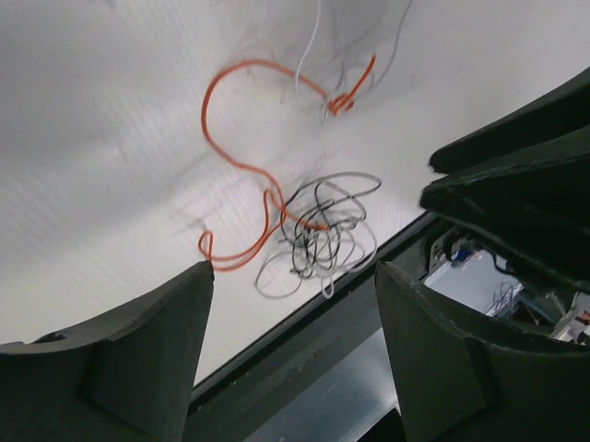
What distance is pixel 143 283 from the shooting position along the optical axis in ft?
0.752

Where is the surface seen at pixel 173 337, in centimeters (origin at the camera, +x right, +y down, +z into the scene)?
(-3.5, 3.1, 10.1)

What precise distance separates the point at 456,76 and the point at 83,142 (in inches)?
11.08

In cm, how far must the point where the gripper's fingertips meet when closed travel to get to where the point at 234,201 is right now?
10.1

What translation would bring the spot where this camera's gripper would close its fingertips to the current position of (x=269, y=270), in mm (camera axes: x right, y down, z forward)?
(-21, 18, 147)

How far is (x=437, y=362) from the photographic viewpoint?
0.082 metres

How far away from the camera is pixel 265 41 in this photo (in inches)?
7.45

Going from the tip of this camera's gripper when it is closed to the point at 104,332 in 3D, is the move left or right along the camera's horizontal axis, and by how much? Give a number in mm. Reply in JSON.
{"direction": "left", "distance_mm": 39}

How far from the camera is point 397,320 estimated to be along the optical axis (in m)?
0.115

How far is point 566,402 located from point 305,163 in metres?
0.220

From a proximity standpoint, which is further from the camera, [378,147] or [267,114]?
[378,147]

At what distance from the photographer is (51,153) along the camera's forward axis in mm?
161

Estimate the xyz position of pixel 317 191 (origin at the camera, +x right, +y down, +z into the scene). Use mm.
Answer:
(15, -27, 277)

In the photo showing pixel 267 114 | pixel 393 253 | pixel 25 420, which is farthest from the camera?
pixel 393 253

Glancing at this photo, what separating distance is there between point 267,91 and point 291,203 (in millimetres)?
88

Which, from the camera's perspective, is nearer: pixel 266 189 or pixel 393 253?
pixel 266 189

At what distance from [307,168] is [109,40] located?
0.143 m

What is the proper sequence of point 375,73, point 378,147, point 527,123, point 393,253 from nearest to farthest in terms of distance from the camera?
point 527,123 → point 375,73 → point 378,147 → point 393,253

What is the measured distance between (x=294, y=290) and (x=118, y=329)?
0.261 meters

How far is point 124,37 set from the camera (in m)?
0.153

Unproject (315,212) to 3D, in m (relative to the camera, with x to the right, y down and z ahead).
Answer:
(0.015, -0.012, 0.290)

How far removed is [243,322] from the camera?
31.6 cm

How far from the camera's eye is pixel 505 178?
14.8cm

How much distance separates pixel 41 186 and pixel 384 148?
0.772ft

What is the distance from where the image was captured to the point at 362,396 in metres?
0.641

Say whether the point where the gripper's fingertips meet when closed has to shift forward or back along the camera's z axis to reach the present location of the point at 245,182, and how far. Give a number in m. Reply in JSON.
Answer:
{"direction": "forward", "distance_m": 0.084}

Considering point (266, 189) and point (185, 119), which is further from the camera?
point (266, 189)
